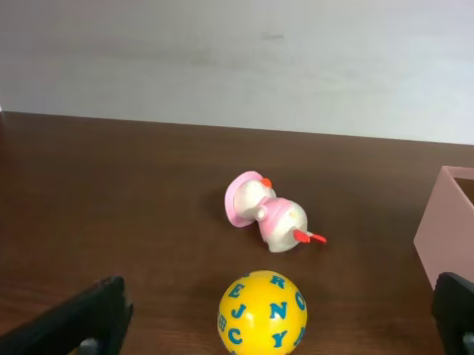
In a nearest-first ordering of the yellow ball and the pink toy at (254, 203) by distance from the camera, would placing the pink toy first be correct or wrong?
wrong
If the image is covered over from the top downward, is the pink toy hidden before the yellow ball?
yes
